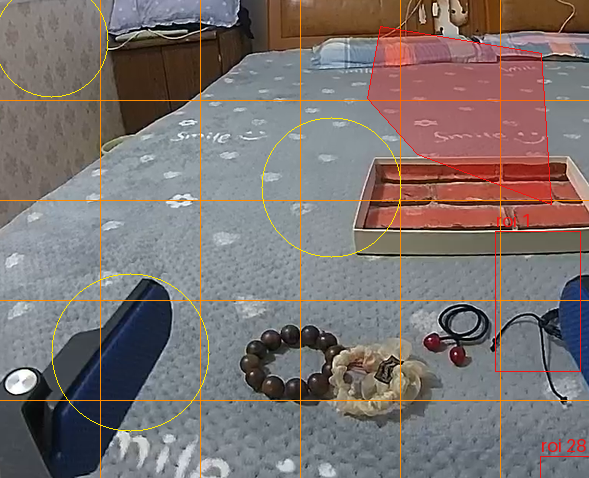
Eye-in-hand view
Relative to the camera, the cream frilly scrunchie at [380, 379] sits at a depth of 388 mm.
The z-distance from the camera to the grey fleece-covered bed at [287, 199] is 738 mm.
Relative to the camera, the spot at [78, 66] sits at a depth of 1842 mm.
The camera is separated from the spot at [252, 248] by 620 mm.
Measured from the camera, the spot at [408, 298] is 500 mm away.
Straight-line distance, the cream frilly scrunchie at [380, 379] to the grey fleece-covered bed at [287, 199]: 402 mm.
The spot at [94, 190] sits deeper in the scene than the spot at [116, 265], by 241 mm.
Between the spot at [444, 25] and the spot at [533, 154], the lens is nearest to the spot at [533, 154].
